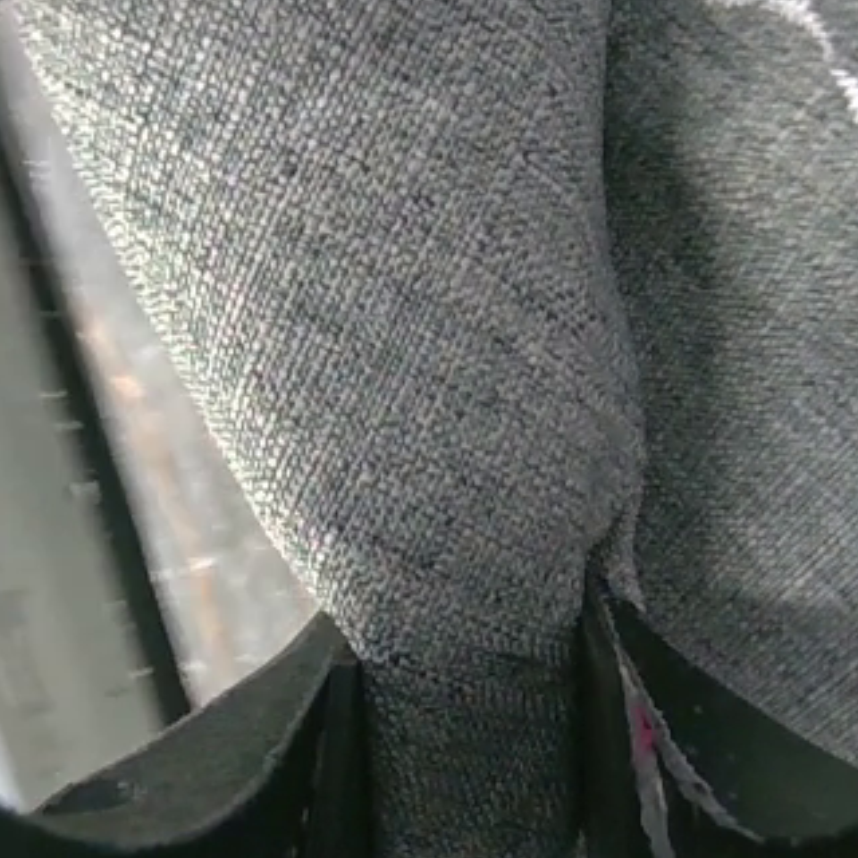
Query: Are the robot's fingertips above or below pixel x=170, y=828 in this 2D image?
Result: Above.
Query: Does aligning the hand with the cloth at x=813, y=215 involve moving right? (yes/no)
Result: Yes.
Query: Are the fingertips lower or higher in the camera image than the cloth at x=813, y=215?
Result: Lower.
